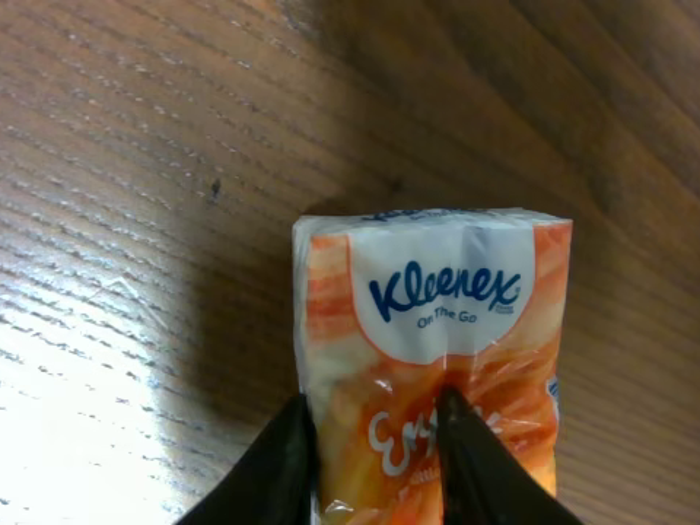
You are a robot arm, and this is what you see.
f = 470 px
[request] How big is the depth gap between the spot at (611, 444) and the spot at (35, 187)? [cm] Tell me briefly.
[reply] By about 3.8 cm.
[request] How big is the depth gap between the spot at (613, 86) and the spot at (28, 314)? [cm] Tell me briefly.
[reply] By about 2.0 cm.
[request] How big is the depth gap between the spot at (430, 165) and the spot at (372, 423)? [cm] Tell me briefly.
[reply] By about 2.4 cm.
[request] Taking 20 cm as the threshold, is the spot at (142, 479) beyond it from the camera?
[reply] No
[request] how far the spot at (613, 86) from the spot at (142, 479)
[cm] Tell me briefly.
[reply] ~14.0 cm
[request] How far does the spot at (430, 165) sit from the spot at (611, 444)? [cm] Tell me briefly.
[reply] They're about 9.2 cm apart.
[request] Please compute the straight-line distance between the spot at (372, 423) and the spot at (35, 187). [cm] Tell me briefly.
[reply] Close to 7.5 cm.
